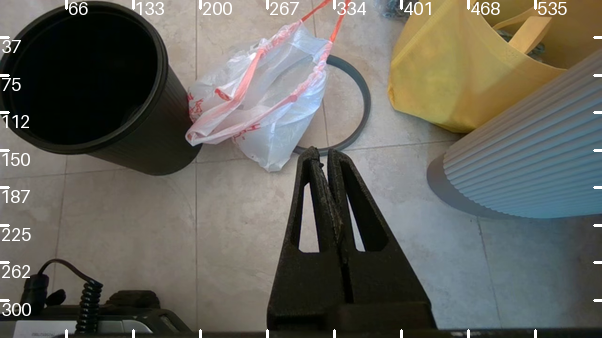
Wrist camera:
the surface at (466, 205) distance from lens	61.9 cm.
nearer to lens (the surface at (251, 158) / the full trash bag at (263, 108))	The full trash bag at (263, 108).
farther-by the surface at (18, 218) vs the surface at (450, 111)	9.1 cm.
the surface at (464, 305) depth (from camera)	61.6 cm.
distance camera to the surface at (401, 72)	64.4 cm.
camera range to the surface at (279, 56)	53.5 cm.
